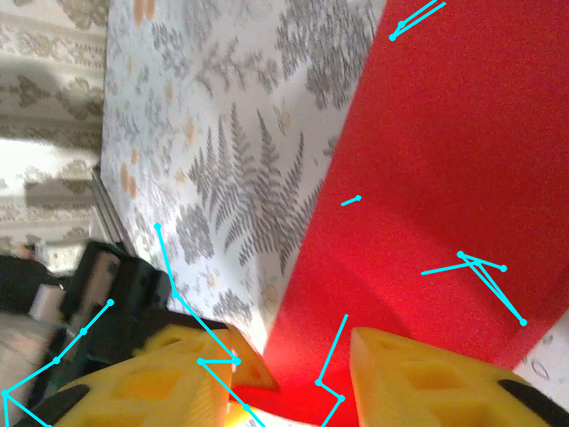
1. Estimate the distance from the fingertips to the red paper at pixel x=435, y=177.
about 3.0 in
